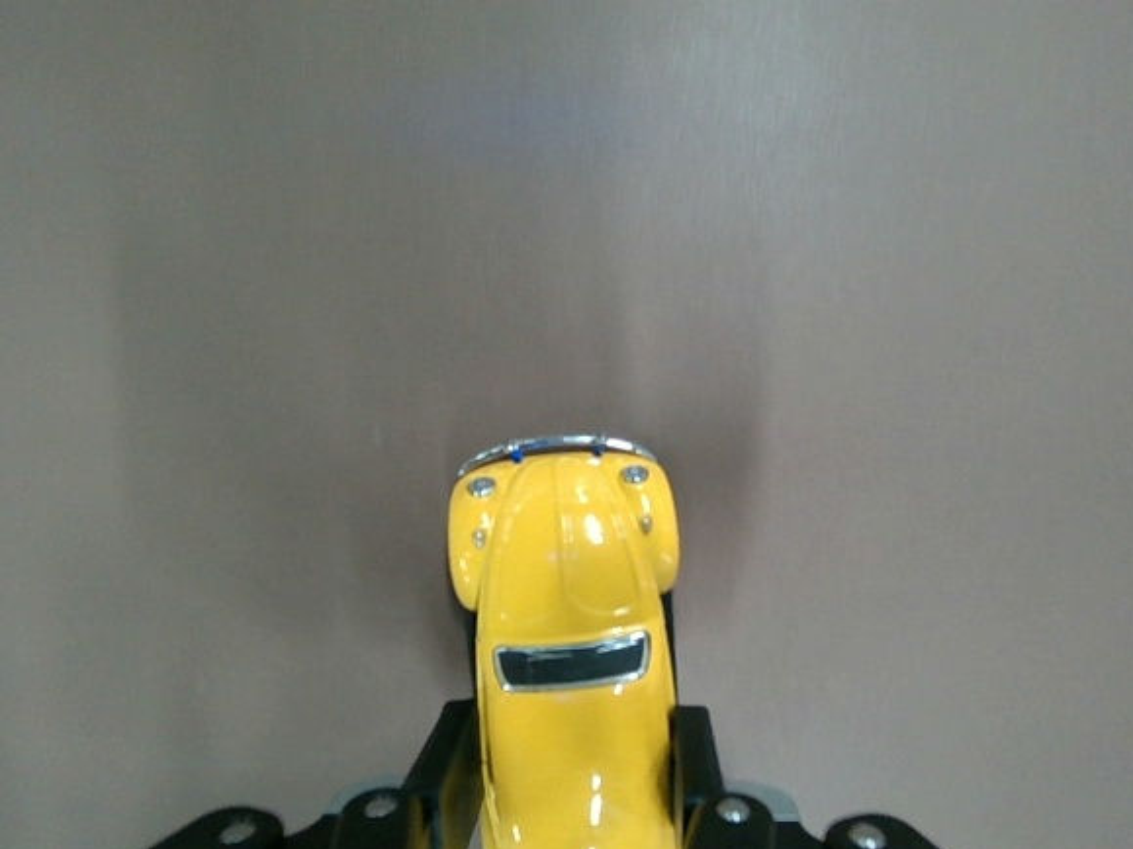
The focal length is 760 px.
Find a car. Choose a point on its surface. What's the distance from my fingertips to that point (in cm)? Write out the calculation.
Where the fingertips would meet: at (581, 748), depth ≈ 16.4 cm
Car: at (568, 666), depth ≈ 13.9 cm
Forward = object depth − fingertip depth = 13.9 − 16.4 = -2.5 cm
Right of the fingertips ≈ -0.1 cm
Down from the fingertips ≈ -2.4 cm
Distance = √(forward² + right² + down²) = √((-2.5)² + (-0.1)² + (-2.4)²) = 3.5 cm
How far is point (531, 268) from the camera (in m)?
0.16
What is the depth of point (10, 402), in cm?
15.4
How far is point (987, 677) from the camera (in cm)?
17.2
